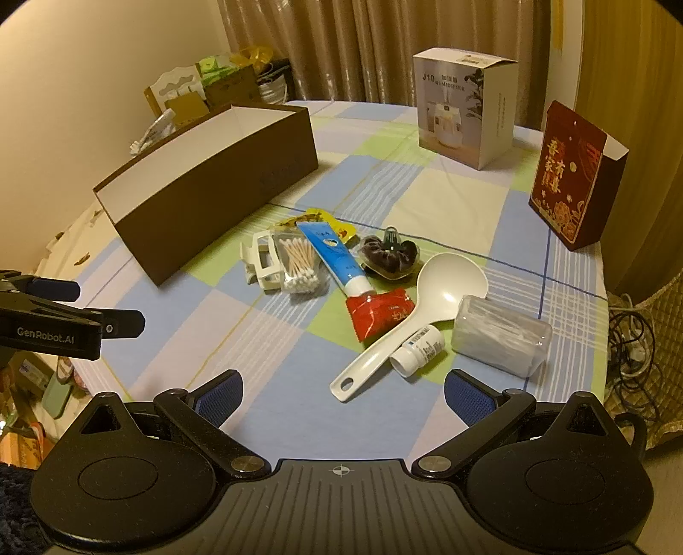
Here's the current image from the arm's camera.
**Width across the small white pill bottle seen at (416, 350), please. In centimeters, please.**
2.8cm

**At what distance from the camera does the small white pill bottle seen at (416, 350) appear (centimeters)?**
About 26.4cm.

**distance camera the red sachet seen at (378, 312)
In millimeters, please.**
Looks like 292mm.

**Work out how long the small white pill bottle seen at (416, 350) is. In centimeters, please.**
I'd guess 5.1cm.

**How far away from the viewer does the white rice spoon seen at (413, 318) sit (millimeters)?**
Roughly 295mm.

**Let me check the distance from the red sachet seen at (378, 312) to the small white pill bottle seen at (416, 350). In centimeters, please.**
Close to 5.2cm.

